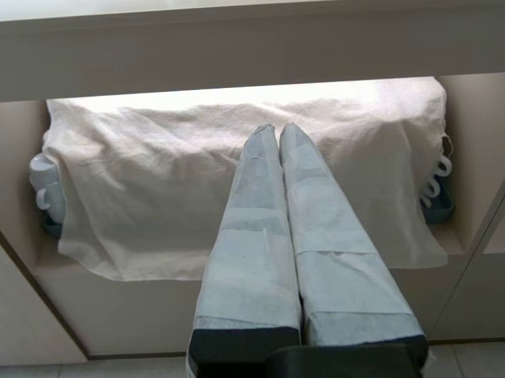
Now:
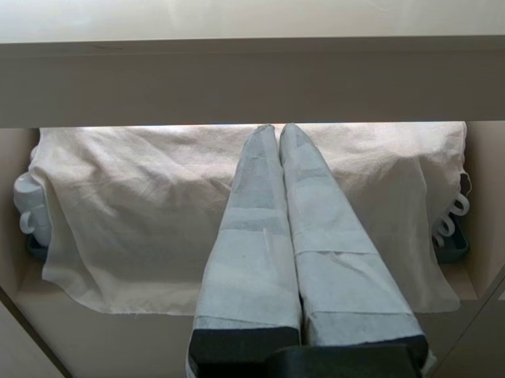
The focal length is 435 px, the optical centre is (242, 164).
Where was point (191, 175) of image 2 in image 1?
[193, 149]
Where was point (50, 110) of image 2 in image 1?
[62, 80]
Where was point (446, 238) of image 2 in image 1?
[432, 199]
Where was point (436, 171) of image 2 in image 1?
[419, 134]
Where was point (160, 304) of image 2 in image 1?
[168, 271]
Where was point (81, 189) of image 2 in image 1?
[92, 165]
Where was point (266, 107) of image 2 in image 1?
[257, 71]
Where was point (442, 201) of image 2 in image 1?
[426, 164]
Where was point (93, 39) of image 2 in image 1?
[102, 13]
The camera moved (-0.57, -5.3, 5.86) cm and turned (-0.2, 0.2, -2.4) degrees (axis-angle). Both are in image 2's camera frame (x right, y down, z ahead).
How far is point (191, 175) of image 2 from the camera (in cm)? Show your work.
Same point in image 1: (193, 149)
Lens distortion: small
Corrected for the turn = (193, 149) rotated by (0.2, -0.2, 2.4) degrees = (192, 145)
Shift in y = 145 - 175 = -30 px
Pixels from centre = 145 - 164 = -19 px
Depth = (focal length × move down - pixels from centre × move ahead) / shift = (435 × (-5.3) - (-19) × 5.86) / (-30) = (-2305.5 - (-111.34)) / (-30) = -2194.16 / (-30) = 73.1 cm
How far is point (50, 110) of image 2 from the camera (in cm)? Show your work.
Same point in image 1: (62, 80)
Lens distortion: small
Corrected for the turn = (62, 80) rotated by (0.2, -0.2, 2.4) degrees = (64, 71)
Shift in y = 71 - 110 = -39 px
Pixels from centre = 71 - 164 = -93 px
Depth = (focal length × move down - pixels from centre × move ahead) / shift = (435 × (-5.3) - (-93) × 5.86) / (-39) = (-2305.5 - (-544.98)) / (-39) = -1760.52 / (-39) = 45.1 cm
